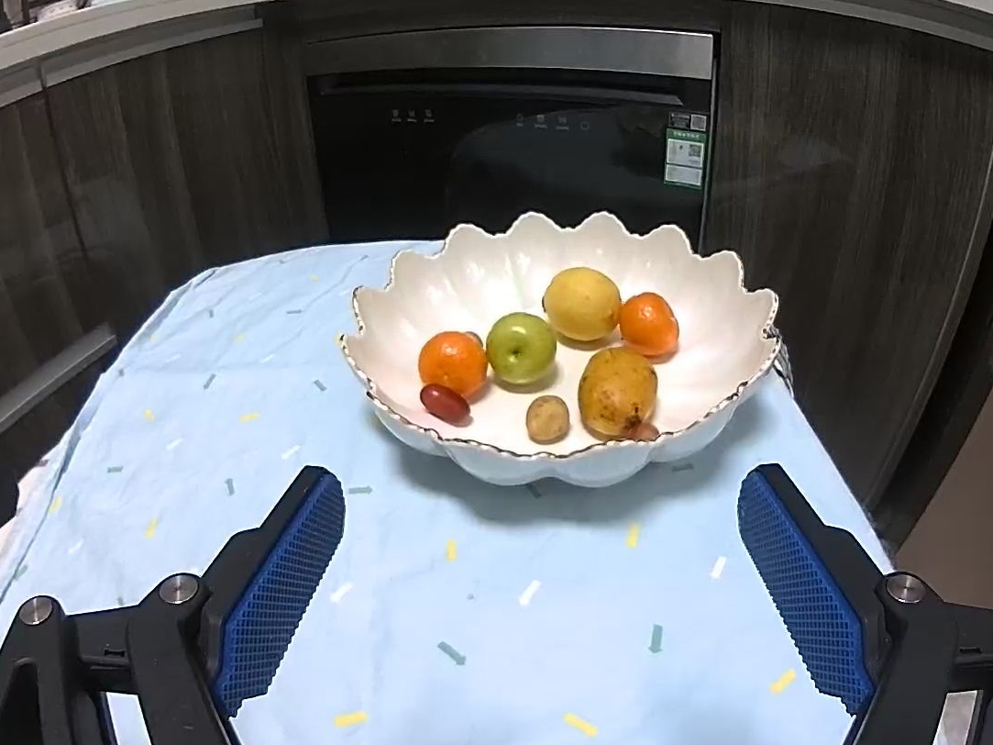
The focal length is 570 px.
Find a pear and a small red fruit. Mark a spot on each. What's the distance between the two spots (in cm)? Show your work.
Pear: pixel (617, 392), depth ≈ 32.6 cm
Small red fruit: pixel (443, 401), depth ≈ 34.4 cm
Offset across the image ≈ 10.5 cm
Depth offset = 34.4 − 32.6 = 1.8 cm
Total distance = √(offset across the image² + depth offset²) = √(10.5² + 1.8²) = 10.7 cm
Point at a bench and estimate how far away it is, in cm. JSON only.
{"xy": [496, 647], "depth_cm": 22.8}
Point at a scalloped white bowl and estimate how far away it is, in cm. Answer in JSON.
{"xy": [725, 362], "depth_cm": 36.7}
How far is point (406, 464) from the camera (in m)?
0.333
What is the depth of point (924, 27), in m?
0.407
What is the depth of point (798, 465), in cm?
31.0
